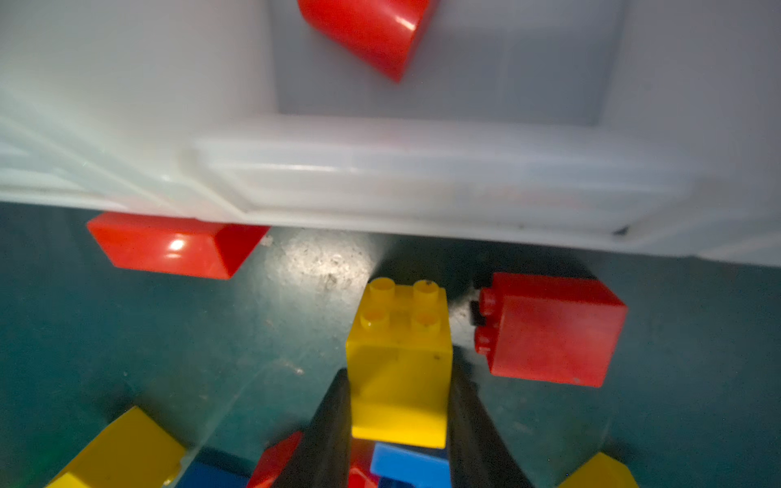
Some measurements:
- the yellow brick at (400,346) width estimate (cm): 3.0
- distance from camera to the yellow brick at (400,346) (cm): 7.8
